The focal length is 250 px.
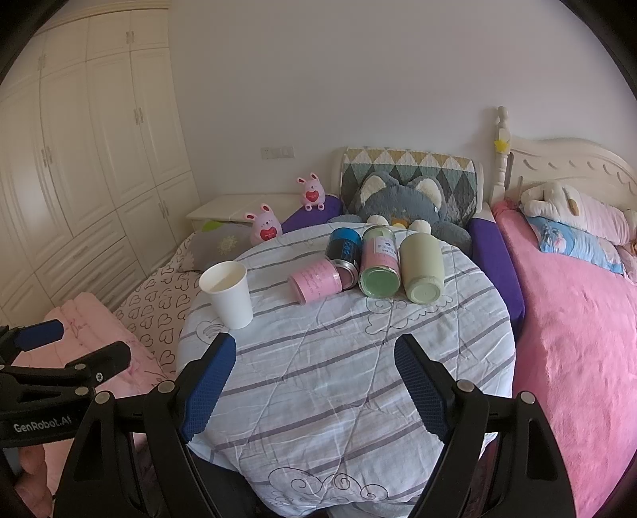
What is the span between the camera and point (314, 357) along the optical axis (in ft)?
1.029

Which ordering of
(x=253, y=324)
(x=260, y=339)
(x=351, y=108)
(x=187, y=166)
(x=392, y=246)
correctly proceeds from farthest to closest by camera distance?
(x=187, y=166) → (x=351, y=108) → (x=392, y=246) → (x=253, y=324) → (x=260, y=339)

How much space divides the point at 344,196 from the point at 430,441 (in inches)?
44.42

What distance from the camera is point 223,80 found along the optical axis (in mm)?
1232

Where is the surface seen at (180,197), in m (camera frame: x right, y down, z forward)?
(-1.152, -0.651, 1.830)

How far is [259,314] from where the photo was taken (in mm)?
386

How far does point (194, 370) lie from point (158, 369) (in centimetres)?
74.7

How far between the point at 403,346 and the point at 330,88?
140.7 cm

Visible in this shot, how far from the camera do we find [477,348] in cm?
27.7

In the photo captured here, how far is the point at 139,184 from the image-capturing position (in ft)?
4.714

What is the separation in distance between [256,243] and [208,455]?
2.136 feet

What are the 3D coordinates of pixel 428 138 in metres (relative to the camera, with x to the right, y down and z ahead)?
(0.575, -0.676, 1.012)

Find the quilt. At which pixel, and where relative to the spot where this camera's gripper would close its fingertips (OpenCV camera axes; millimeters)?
[339, 379], offset (29, 94, 153)

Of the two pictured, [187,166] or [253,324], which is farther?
[187,166]

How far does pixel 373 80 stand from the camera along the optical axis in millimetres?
943

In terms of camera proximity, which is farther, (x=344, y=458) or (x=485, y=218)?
(x=485, y=218)

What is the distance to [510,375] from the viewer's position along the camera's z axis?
23.5 cm

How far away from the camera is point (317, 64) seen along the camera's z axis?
3.252 ft
